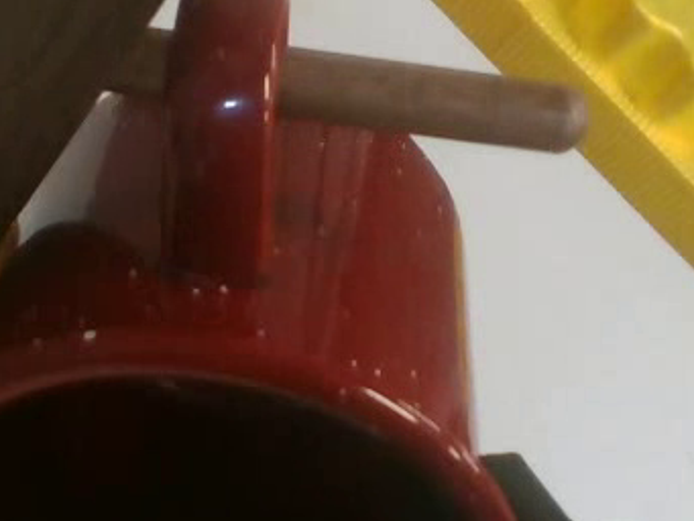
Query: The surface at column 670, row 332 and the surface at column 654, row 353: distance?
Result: The Euclidean distance from the surface at column 670, row 332 to the surface at column 654, row 353 measures 19 mm.
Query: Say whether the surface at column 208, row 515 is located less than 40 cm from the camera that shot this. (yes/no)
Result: yes
